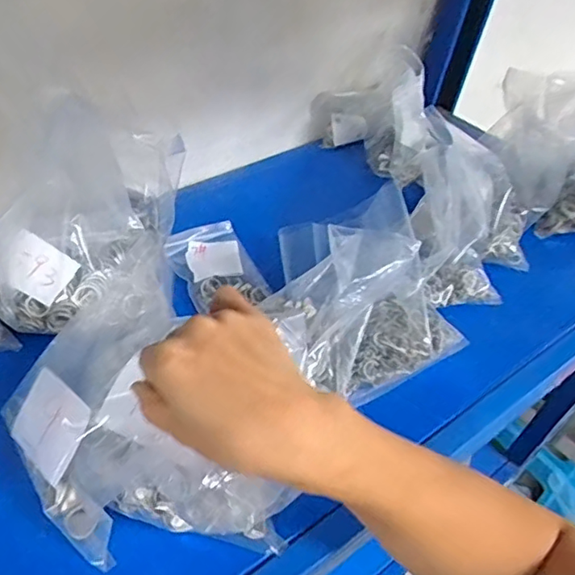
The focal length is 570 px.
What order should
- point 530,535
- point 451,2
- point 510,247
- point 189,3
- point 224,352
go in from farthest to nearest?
point 451,2, point 510,247, point 189,3, point 530,535, point 224,352

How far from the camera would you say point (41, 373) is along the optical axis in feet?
1.309

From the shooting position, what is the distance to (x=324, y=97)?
0.721 m

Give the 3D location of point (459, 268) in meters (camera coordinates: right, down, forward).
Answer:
(0.165, -0.019, 0.582)

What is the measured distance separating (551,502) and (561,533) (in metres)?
1.239

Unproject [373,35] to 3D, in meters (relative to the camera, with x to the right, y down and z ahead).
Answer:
(0.107, -0.321, 0.730)

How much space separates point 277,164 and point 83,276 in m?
0.342

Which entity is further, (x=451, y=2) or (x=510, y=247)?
(x=451, y=2)

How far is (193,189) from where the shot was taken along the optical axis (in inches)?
25.05

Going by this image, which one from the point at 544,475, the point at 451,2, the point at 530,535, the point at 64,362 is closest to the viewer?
the point at 530,535

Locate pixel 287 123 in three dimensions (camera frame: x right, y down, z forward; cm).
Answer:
(-0.2, -20.7, 71.8)

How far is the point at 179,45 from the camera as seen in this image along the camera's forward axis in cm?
55.0

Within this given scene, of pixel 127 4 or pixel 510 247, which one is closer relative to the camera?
pixel 127 4

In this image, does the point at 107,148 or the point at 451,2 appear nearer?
the point at 107,148

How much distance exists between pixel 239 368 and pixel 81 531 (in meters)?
0.178

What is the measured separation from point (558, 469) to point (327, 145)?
108.6cm

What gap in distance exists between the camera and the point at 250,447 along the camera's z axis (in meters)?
0.267

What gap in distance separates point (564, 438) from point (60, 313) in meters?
0.902

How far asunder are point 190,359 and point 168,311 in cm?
23.6

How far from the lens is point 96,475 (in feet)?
1.183

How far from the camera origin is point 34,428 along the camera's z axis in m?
0.381

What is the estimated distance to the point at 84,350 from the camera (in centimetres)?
42.3

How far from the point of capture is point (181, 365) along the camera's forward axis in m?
0.270
